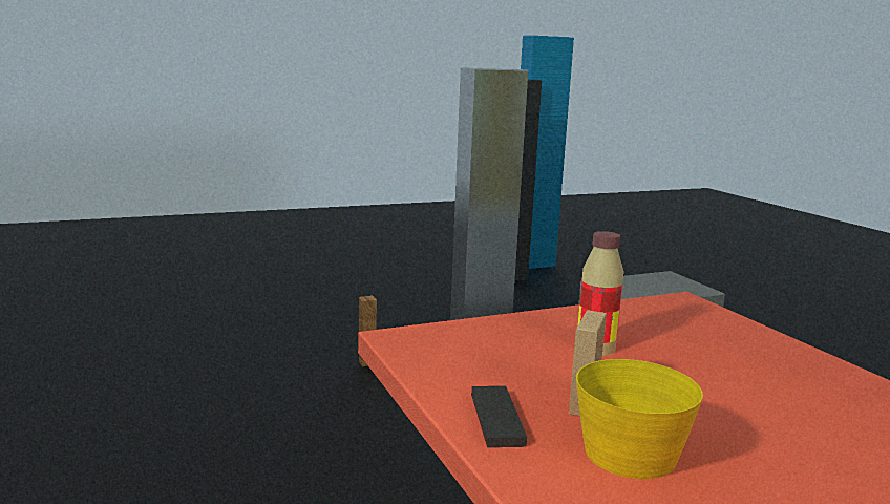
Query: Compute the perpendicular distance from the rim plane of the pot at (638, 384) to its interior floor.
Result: 6.3 cm.
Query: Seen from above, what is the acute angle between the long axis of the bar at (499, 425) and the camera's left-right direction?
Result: 84°.
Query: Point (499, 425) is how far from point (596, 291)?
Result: 23.6 cm.
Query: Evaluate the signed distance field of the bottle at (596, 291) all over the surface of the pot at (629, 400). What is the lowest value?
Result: 16.1 cm.
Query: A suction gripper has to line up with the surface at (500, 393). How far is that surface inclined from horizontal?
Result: 0°.
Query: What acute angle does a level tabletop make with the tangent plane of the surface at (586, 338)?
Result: 90°.
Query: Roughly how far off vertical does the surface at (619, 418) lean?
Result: 9°.
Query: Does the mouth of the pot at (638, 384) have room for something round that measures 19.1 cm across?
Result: No.
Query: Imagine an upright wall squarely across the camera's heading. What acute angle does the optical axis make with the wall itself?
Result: 75°.
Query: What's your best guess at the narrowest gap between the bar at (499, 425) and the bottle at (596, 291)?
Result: 15.3 cm.
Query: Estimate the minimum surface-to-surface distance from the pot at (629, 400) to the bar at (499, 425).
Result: 4.8 cm.
